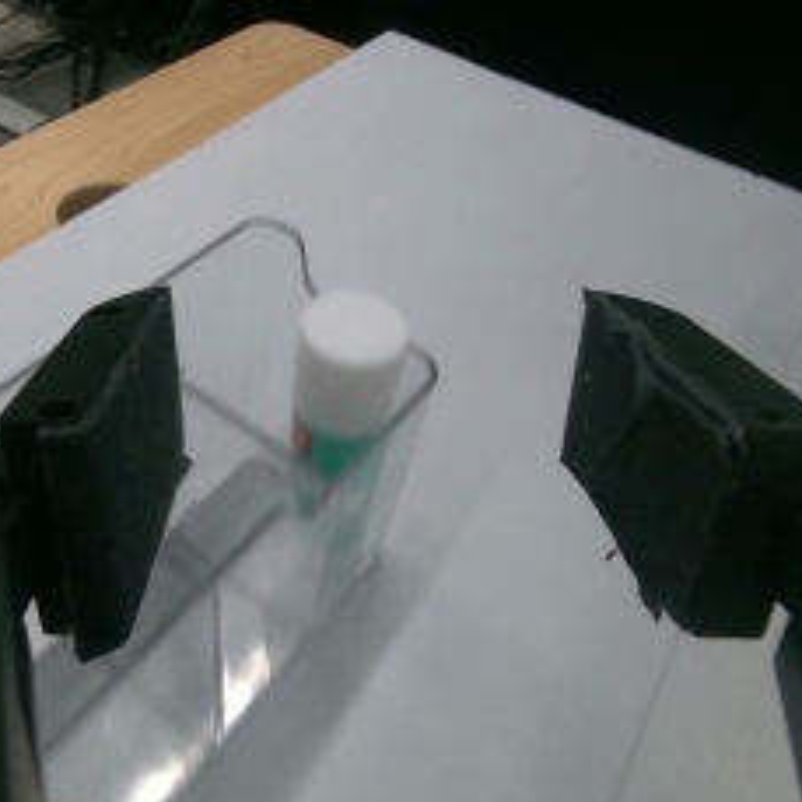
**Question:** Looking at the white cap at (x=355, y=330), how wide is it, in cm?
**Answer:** Close to 2.5 centimeters.

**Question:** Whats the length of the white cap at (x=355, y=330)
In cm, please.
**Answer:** Roughly 3.5 centimeters at its longest.

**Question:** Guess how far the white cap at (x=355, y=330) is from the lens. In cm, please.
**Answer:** I'd say 18.5 centimeters.

